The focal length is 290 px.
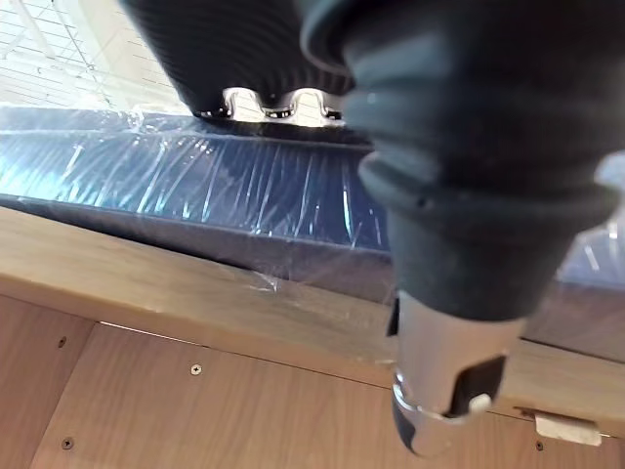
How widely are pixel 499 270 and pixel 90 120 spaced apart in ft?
0.411

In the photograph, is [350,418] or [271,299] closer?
[271,299]

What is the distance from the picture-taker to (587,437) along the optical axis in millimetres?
112

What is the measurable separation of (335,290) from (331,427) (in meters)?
0.358

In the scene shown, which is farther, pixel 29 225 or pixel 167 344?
pixel 167 344

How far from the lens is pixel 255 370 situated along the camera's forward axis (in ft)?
1.306

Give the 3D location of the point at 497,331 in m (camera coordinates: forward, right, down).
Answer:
(0.062, 0.036, 0.019)

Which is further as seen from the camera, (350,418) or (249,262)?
(350,418)

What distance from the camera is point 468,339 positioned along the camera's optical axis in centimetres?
6.5

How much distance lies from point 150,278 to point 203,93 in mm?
56

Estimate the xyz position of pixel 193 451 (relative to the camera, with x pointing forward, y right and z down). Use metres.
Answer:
(0.357, -0.153, 0.252)

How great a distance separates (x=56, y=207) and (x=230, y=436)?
0.372 metres

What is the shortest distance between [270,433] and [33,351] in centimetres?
27.6

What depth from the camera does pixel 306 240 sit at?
0.073 metres

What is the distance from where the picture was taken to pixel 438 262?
5.7 centimetres

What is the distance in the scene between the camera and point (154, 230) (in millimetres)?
87

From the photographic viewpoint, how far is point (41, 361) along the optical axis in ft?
1.072

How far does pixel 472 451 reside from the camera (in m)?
0.350

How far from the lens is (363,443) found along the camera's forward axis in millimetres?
365

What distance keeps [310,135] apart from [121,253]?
0.225 feet

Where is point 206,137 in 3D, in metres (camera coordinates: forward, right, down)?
(0.091, -0.035, -0.032)
